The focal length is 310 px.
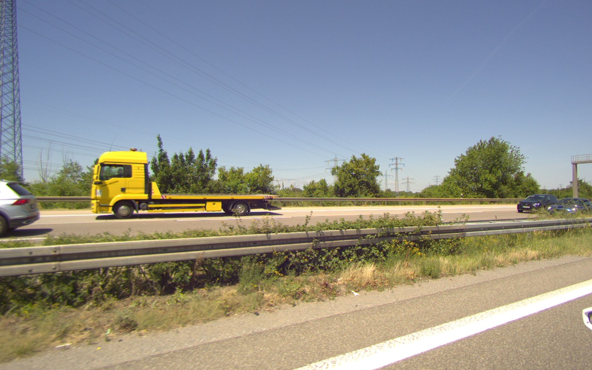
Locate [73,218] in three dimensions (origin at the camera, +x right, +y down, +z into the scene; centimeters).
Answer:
(-708, 103, 985)

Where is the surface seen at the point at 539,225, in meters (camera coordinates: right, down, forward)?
(7.50, 1.21, 9.45)

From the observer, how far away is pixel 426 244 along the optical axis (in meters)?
7.00

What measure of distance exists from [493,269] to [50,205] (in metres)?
11.8

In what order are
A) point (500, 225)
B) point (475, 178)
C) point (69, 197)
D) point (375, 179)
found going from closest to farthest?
point (500, 225), point (69, 197), point (375, 179), point (475, 178)

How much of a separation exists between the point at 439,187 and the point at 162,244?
47873 mm

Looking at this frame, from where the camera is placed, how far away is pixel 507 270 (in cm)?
596

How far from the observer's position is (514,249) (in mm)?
7572

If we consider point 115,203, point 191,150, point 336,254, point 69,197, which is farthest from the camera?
point 191,150

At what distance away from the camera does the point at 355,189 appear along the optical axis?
111ft

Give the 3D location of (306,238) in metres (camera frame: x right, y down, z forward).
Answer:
(0.18, 0.91, 5.45)

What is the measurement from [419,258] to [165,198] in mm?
13117

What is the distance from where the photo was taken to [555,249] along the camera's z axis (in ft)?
26.3

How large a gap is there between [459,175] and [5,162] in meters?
51.1

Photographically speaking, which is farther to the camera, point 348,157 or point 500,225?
point 348,157

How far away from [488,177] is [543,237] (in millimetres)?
41735

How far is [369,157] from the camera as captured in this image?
36163 millimetres

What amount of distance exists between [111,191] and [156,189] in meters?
4.27

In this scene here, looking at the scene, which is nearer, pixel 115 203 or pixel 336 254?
pixel 336 254

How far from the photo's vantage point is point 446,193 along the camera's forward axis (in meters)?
41.2

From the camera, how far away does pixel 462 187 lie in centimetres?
4522

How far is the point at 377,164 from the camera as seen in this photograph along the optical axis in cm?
3588

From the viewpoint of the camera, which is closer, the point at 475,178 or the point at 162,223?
the point at 162,223
